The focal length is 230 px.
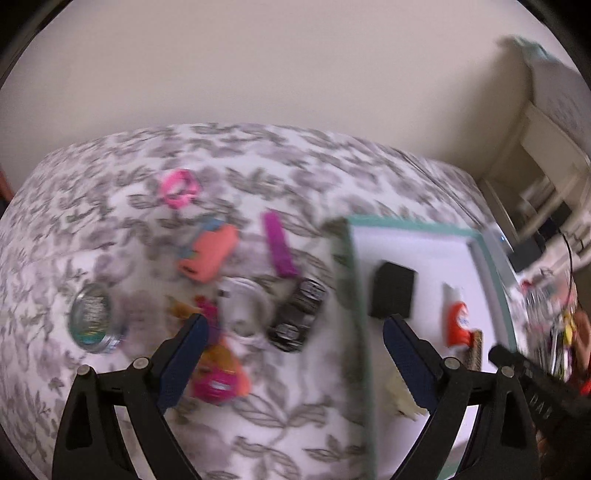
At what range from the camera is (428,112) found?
34.2 cm

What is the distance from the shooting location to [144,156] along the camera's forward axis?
31.2cm

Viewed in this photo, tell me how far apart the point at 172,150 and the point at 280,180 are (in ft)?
0.68

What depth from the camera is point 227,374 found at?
0.13 metres

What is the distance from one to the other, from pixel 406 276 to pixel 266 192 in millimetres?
194

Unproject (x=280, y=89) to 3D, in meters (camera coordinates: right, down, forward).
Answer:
(-0.025, -0.303, 0.338)

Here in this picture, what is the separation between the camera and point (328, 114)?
0.38m

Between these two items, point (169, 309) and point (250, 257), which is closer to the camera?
point (169, 309)

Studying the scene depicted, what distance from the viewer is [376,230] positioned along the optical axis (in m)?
0.26

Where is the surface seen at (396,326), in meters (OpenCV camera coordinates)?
(0.048, 0.034, 0.096)

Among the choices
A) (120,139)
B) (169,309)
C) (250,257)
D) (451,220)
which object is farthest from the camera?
(120,139)

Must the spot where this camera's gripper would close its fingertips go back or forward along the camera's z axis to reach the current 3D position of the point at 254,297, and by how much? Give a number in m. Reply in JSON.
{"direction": "forward", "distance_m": 0.081}

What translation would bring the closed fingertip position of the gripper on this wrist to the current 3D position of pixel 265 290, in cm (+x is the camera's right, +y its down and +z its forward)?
(-2.8, 0.0, 8.6)

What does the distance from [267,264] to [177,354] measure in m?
0.16

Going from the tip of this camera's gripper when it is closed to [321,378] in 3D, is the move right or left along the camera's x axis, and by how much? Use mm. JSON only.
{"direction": "right", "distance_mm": 24}

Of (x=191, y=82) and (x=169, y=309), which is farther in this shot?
(x=191, y=82)

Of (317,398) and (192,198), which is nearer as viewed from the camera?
(317,398)

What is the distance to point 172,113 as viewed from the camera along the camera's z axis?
0.36m

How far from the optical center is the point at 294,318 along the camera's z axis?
0.556ft

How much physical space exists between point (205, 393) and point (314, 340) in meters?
0.11

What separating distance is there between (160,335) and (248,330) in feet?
0.28

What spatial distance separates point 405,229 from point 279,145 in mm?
236

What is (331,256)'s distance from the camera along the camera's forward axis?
245 mm

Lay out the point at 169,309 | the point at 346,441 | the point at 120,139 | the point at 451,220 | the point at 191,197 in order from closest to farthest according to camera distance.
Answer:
the point at 346,441 < the point at 169,309 < the point at 191,197 < the point at 451,220 < the point at 120,139

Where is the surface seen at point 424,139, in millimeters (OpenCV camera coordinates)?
(285, -253, 394)

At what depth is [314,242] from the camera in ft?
0.83

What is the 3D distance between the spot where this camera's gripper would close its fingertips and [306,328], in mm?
47
